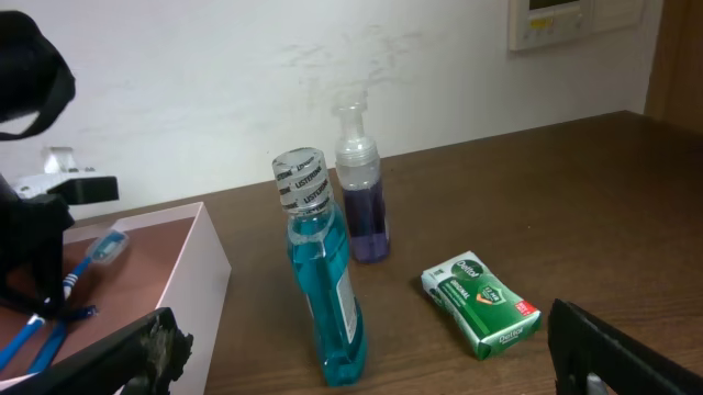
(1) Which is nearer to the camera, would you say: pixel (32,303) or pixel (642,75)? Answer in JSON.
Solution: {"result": "pixel (32,303)"}
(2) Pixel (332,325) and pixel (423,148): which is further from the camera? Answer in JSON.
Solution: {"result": "pixel (423,148)"}
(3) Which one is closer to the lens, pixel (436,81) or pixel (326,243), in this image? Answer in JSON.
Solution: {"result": "pixel (326,243)"}
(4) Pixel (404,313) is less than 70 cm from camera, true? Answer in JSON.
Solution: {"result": true}
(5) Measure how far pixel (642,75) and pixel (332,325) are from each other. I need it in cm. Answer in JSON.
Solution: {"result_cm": 67.7}
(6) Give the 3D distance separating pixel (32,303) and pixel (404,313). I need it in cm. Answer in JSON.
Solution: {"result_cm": 30.6}
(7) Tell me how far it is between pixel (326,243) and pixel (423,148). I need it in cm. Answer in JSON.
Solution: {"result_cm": 45.0}
